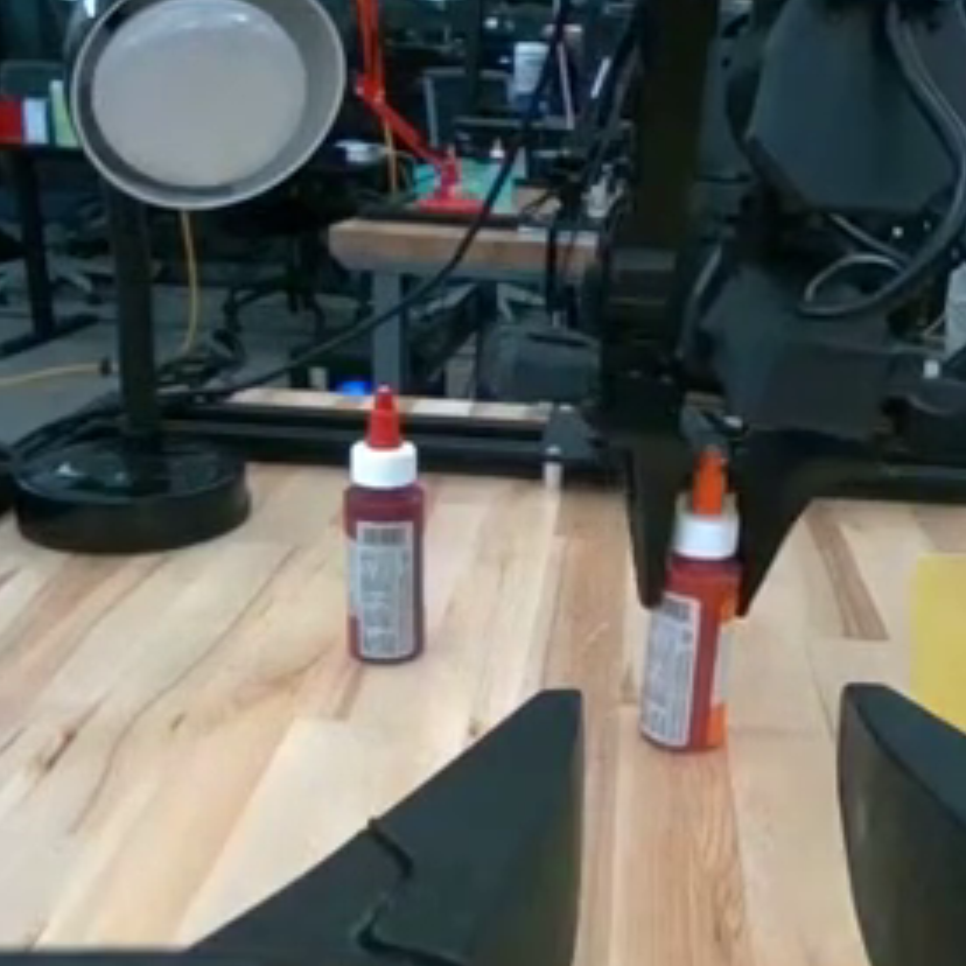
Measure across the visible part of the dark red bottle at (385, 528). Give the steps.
Real size ~ 12.2 cm
Endpoints: (385, 386), (385, 663)
Size in the image = 663 - 386 = 277 px
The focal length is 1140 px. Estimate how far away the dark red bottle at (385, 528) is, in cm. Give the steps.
Distance = focal length * real size / size in the image = 1140 * 12.2 / 277 = 50.2 cm
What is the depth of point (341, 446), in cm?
76.3
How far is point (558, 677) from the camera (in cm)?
50.3
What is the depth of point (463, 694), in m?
0.485
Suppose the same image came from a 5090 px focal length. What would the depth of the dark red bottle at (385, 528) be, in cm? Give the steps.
Distance = focal length * real size / size in the image = 5090 * 12.2 / 277 = 224.2 cm
